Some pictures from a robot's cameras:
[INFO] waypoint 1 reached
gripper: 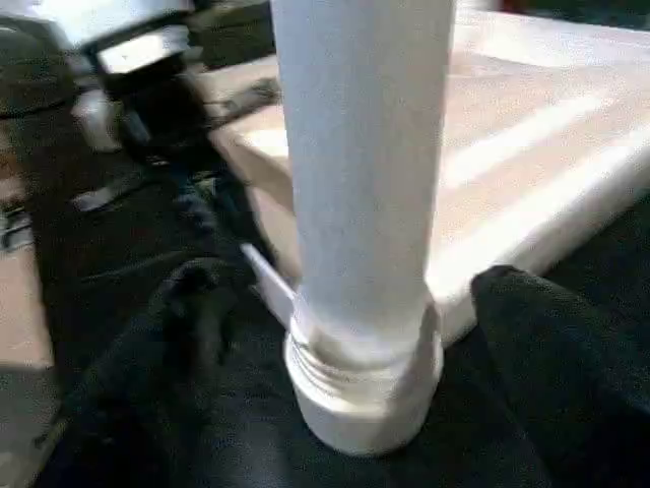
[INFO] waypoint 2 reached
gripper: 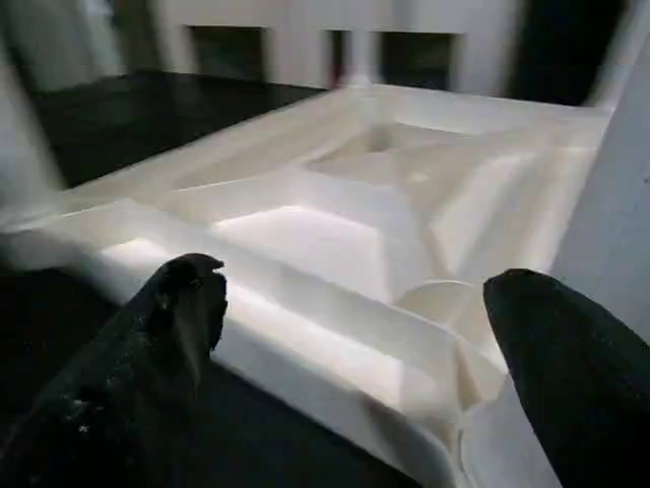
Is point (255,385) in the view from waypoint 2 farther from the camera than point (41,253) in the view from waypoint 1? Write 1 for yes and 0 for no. 0
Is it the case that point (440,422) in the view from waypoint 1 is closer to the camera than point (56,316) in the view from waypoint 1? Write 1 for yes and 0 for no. 1
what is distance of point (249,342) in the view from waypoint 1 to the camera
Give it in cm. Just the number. 21.6
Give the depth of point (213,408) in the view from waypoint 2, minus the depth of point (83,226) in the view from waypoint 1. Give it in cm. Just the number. -9.8
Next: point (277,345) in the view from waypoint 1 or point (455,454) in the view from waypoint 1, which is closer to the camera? point (455,454) in the view from waypoint 1
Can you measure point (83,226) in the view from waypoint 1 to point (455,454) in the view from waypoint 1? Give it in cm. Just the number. 29.5
